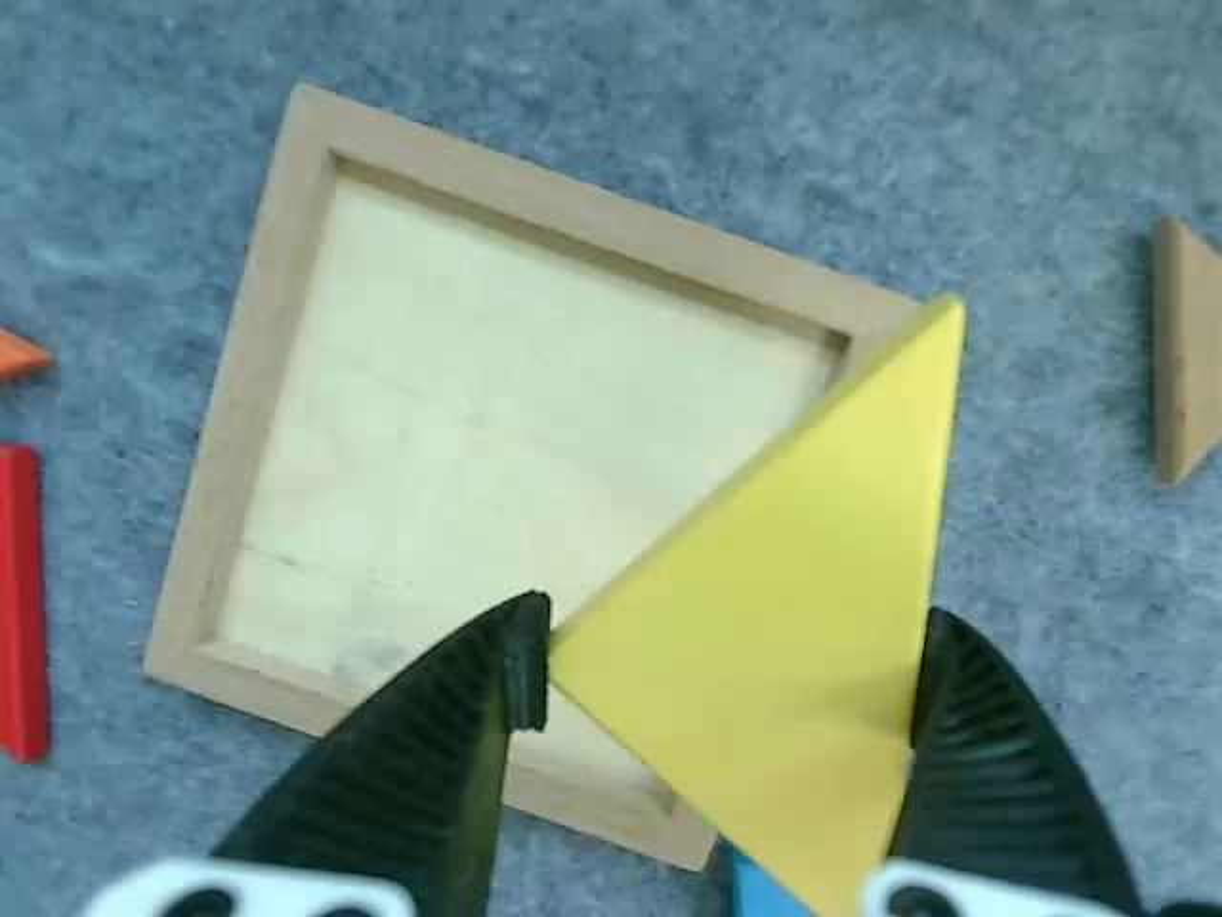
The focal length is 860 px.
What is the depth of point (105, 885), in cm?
19.3
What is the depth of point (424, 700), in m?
0.100
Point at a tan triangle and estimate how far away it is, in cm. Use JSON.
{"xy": [1182, 375], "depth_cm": 15.2}
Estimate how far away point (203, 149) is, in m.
0.167
